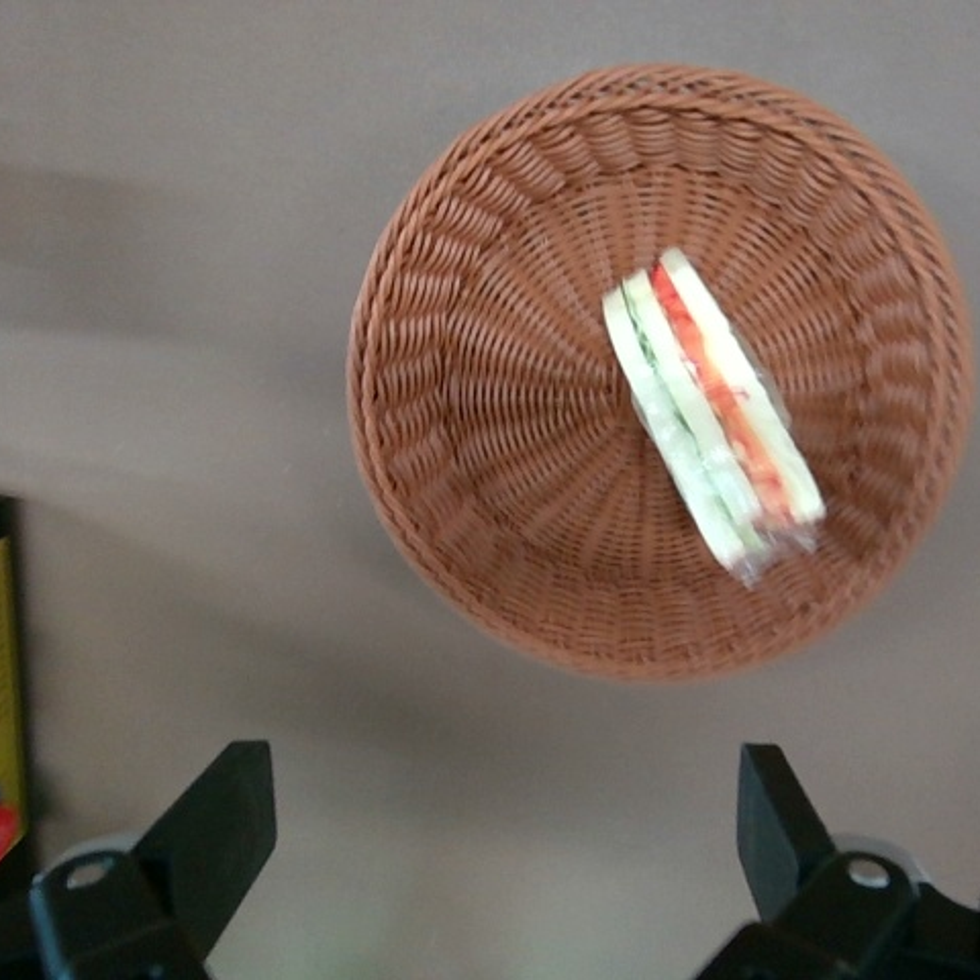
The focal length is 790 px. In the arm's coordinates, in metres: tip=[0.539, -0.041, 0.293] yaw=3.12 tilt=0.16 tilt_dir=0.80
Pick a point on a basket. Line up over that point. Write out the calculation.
Basket: pixel (464, 429)
Where the gripper would land: (601, 454)
Error right in the image ~ -0.075 m
Error up in the image ~ 0.012 m
Image right, in the arm's axes = (cos(yaw), sin(yaw)) = (cos(3.12), sin(3.12)) = (-1.000, 0.022)
Image up, in the arm's axes = (-sin(yaw), cos(yaw)) = (-0.022, -1.000)
Move = error right * image right + error up * image up = -0.075 * (-1.000, 0.022) + 0.012 * (-0.022, -1.000) = (0.075, -0.014) m
Target = tip + move = (0.539, -0.041) + (0.075, -0.014) = (0.614, -0.055) m
Distance to move = sqrt(0.075**2 + (-0.014)**2) = 0.076 m
Already lined up (within 0.02 m)? 0.076 >= 0.02, so no
